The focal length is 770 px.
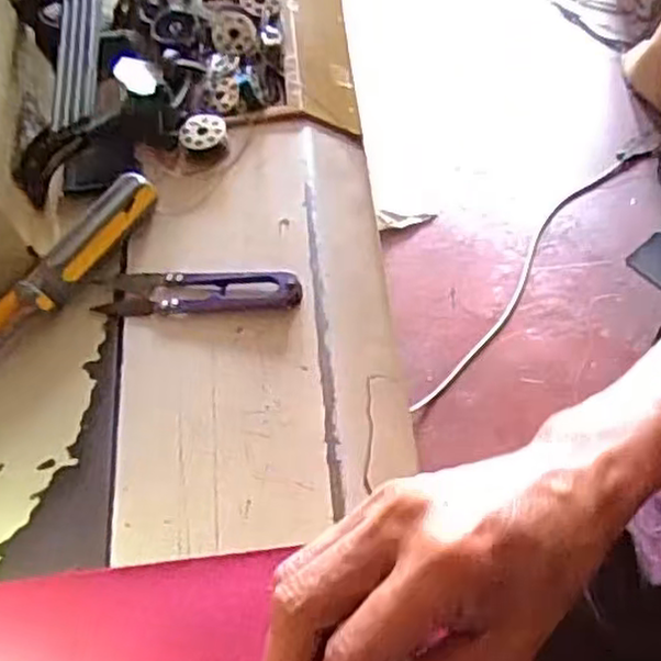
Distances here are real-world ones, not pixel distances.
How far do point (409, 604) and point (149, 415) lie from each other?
167 mm

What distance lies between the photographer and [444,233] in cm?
138.9

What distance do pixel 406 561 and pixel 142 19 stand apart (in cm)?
40.4

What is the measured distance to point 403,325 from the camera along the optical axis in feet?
4.138

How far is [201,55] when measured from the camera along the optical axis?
1.610 ft

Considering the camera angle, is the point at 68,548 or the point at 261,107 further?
the point at 261,107

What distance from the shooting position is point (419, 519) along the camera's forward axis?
241 millimetres

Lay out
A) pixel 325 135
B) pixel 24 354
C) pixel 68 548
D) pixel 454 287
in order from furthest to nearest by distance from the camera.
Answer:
pixel 454 287, pixel 325 135, pixel 24 354, pixel 68 548

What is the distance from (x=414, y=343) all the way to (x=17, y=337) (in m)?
0.907

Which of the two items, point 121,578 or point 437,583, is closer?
point 437,583

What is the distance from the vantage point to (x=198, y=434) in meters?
0.344

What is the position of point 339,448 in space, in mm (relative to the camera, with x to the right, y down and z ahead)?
(5, 52, 333)

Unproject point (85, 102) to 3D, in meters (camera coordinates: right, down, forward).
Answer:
(-0.110, -0.103, 0.384)

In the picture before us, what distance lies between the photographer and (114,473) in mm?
341

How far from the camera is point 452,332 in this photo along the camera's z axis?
1.269 metres

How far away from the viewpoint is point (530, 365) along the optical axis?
1216 mm

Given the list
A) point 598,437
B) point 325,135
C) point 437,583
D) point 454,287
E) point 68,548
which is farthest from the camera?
point 454,287

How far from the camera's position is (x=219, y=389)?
356mm

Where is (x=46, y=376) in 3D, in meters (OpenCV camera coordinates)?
(-0.129, 0.023, 0.378)

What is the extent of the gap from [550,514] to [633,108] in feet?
4.938

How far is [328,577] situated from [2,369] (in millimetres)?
215

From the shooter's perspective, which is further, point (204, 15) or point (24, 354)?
point (204, 15)

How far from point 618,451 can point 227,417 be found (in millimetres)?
169
